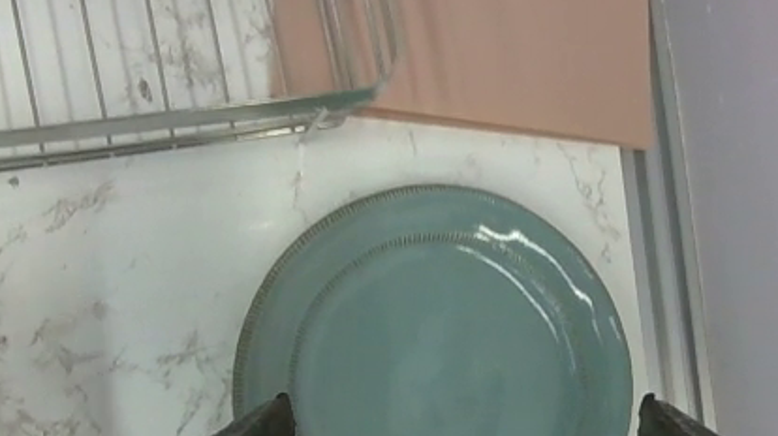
Q: What's the lateral misalignment of the dish rack @ (x=74, y=10) relative to the jaws? Use cm. No need to be exact. Tell me briefly.
A: Around 21 cm to the left.
Q: The gripper needs to line up with the grey-green plate @ (x=433, y=326); what side-to-side move does that take? Use cm. No need to be exact. Tell me briefly.
A: About 2 cm to the left, I think.
Q: How far does the arm still need to advance before the fingertips are even with the grey-green plate @ (x=433, y=326)? Use cm. No need to be exact. Tell me briefly.
A: 18 cm or so.
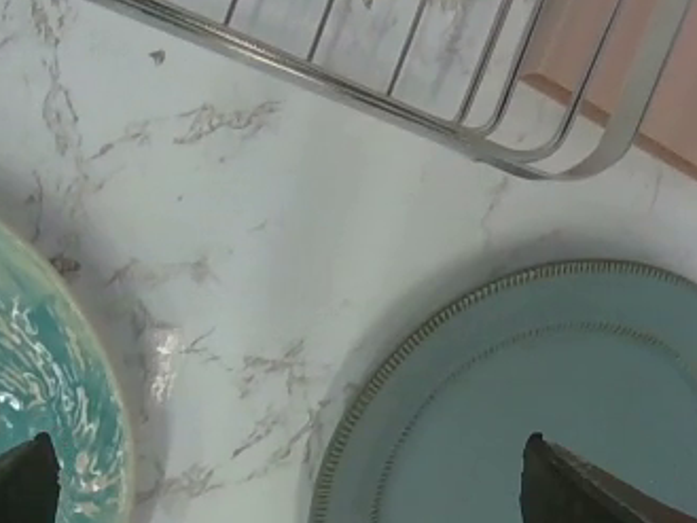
Q: What's the lateral misalignment of the grey-green plate @ (x=613, y=356) relative to the jaws? Use cm. No need to be exact. Tell me briefly.
A: Around 13 cm to the right.
Q: How far does the arm still need to advance before the fingertips are even with the grey-green plate @ (x=613, y=356)? Use cm. No need to be exact. Tell me briefly.
A: 14 cm or so.
